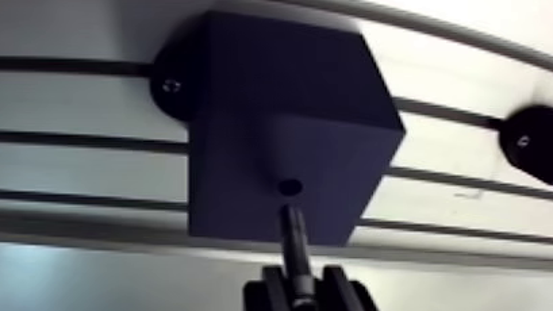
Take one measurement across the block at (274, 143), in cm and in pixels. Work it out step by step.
True size: about 9.9 cm
Edge pixels: (267, 242), (284, 20)
Size in pixels = sqrt((284 - 267)^2 + (242 - 20)^2) = 223 px
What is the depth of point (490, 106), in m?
0.253
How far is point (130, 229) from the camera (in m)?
0.335
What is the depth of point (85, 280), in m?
0.363
